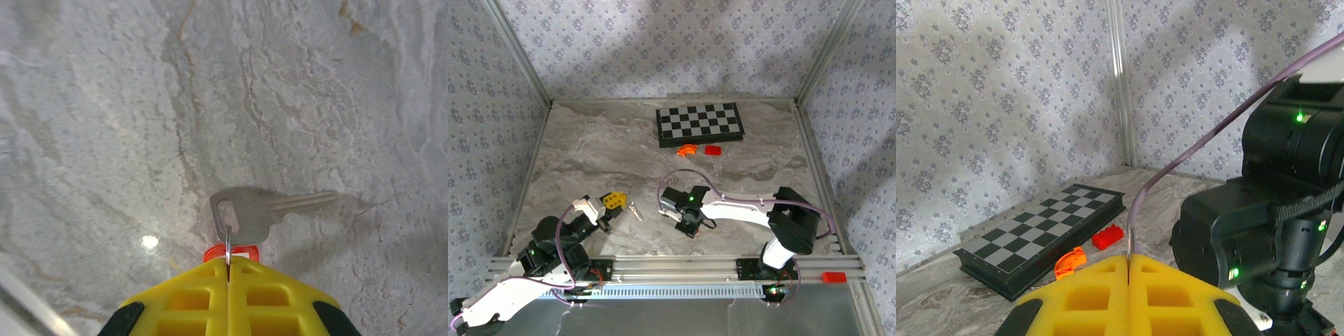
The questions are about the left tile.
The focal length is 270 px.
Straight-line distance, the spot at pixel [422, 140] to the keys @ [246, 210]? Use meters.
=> ~0.08 metres
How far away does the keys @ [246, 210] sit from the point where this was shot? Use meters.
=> ~0.12 metres
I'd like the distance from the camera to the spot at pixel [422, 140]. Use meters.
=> ~0.11 metres
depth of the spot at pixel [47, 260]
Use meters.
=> ~0.12 metres
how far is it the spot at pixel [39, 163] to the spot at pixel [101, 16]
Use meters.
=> ~0.06 metres
